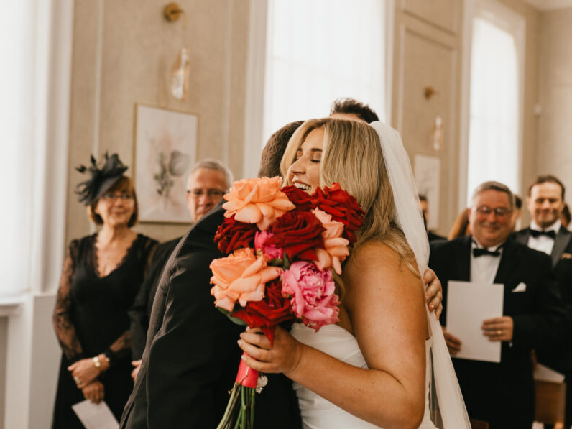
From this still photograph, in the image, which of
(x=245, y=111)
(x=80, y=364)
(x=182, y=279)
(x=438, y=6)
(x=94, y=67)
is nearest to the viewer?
(x=182, y=279)

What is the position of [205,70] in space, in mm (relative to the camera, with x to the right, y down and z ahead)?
(-613, -1090, 5161)

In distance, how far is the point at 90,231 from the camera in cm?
433

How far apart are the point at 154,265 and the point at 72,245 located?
2.12 feet

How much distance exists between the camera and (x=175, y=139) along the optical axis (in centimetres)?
490

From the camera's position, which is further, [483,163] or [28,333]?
[483,163]

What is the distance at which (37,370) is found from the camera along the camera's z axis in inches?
158

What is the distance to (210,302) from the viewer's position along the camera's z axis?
1.69 m

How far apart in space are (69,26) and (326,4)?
3.00 metres

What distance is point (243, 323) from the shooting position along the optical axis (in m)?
1.51

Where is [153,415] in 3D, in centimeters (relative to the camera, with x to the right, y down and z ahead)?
(-32, 48, 164)

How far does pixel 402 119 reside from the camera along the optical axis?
7.58 meters

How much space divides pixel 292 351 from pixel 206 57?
390 cm

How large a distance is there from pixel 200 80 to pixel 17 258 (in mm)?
1932

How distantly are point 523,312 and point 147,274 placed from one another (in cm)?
194

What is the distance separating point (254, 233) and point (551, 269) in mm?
2538

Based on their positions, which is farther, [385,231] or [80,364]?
[80,364]

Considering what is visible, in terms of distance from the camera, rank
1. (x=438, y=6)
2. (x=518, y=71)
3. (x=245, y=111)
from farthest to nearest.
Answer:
(x=518, y=71)
(x=438, y=6)
(x=245, y=111)

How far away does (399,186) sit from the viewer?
198 cm

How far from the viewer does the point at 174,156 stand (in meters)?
4.90

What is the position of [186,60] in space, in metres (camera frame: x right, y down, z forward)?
(-0.71, -1.10, 4.84)

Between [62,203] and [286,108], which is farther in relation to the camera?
[286,108]

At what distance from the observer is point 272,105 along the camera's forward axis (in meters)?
5.88
